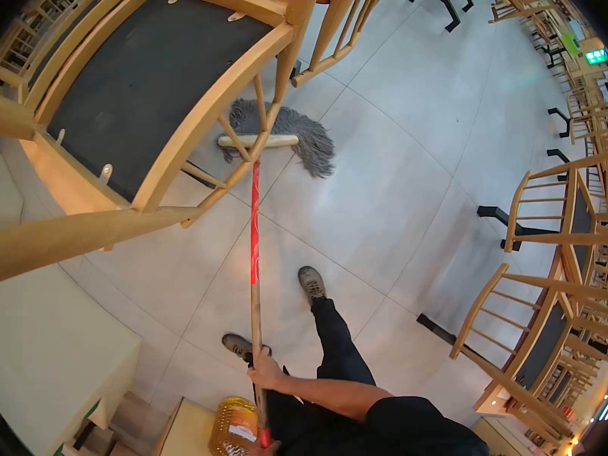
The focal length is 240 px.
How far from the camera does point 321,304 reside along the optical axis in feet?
3.12

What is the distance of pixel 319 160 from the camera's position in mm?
1067

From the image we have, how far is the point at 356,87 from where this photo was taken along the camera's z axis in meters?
1.07

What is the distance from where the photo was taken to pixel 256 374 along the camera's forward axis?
1.484ft

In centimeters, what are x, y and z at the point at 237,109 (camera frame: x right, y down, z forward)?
(-31.3, -57.0, 98.7)

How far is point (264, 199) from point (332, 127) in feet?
1.60

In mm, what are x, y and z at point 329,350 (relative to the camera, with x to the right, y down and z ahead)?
(81, 382, 662)

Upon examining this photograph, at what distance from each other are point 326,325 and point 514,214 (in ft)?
3.23

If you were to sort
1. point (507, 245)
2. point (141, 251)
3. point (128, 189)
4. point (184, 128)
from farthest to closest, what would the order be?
point (141, 251), point (507, 245), point (128, 189), point (184, 128)

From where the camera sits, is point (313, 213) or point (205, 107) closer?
point (205, 107)

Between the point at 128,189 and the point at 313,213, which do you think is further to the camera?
the point at 313,213

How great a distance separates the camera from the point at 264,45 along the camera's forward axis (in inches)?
9.34

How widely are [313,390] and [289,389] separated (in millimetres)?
55

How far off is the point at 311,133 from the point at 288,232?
1.576ft

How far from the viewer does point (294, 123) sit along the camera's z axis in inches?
40.54

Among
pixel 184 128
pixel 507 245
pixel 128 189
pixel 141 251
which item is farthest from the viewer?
pixel 141 251

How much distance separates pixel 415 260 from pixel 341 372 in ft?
2.76

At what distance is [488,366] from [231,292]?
116.8 cm

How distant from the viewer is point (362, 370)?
54.5 cm

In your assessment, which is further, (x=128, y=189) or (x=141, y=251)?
(x=141, y=251)

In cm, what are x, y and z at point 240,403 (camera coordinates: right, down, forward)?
(-38.3, 105.6, 108.7)

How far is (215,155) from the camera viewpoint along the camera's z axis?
3.300 feet

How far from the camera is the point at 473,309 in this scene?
0.76 m
